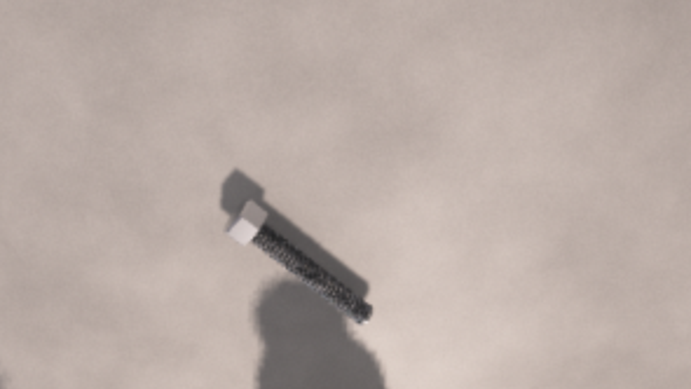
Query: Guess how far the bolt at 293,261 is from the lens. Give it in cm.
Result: roughly 18.5 centimeters
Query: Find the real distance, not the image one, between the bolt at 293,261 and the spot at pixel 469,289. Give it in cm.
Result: roughly 6.2 centimeters
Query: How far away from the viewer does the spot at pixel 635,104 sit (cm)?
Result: roughly 18.1 centimeters
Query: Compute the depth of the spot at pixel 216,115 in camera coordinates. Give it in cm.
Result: roughly 17.6 centimeters
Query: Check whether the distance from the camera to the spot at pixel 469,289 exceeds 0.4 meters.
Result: no
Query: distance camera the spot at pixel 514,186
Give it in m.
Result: roughly 0.189 meters
